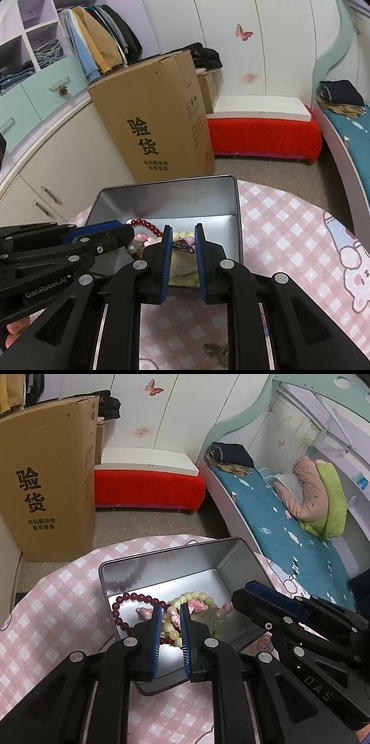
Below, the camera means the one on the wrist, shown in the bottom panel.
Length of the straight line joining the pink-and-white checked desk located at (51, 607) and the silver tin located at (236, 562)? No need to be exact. That's roughly 21 cm.
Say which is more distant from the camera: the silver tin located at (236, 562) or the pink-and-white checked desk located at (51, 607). That would be the silver tin.
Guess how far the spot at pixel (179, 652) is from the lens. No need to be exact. Maybe 16 cm.
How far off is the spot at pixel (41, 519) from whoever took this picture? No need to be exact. Roughly 58 cm from the viewpoint.
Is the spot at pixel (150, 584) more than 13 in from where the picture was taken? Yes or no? no
